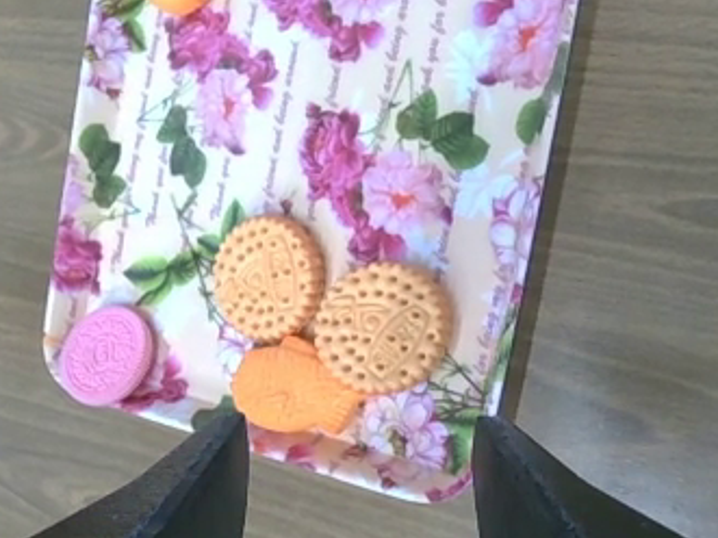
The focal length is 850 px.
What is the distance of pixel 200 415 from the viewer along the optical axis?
1.111 ft

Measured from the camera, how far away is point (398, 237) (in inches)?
12.24

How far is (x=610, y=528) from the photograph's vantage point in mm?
90

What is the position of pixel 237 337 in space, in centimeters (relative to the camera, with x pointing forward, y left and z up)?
(34.2, 4.9, -2.8)

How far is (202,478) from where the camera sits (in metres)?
0.108

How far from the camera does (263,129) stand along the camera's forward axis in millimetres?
342

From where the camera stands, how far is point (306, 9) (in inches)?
13.21

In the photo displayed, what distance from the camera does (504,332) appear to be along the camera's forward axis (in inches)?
11.05

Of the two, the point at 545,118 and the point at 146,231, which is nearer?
the point at 545,118

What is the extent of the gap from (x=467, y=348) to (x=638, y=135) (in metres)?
0.090

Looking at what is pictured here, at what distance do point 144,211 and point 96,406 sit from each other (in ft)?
0.283

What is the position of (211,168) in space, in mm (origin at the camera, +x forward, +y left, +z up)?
(354, 61, 41)

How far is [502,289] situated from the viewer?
0.290 metres

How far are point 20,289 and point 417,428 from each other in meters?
0.220

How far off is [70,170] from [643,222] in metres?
0.242

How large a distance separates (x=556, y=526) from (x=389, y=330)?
0.203 metres

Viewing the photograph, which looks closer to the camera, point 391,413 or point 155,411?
point 391,413

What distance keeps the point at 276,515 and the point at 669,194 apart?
189 mm

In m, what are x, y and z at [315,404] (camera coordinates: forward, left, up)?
(0.305, 0.016, -0.049)

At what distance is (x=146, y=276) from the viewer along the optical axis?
36.8cm

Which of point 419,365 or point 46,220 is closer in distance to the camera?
point 419,365

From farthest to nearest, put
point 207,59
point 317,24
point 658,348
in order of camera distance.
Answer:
1. point 207,59
2. point 317,24
3. point 658,348

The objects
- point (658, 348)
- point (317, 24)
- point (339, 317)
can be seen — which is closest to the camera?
point (658, 348)
